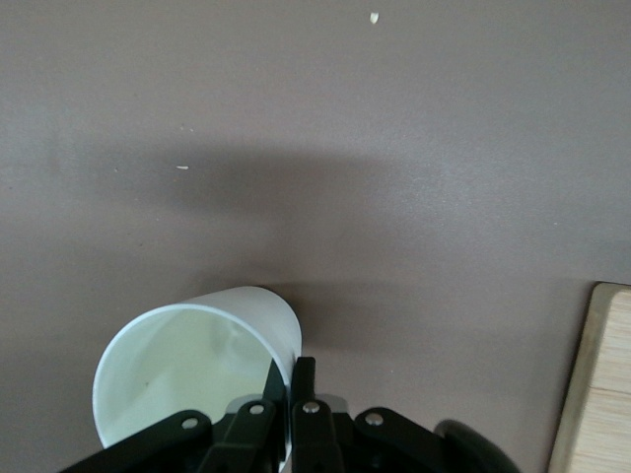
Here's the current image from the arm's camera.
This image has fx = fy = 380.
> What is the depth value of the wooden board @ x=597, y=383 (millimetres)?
194 millimetres
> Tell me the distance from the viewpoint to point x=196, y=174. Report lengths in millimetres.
209 millimetres
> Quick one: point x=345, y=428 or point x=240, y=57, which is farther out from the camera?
point x=240, y=57
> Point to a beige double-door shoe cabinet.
not in this picture
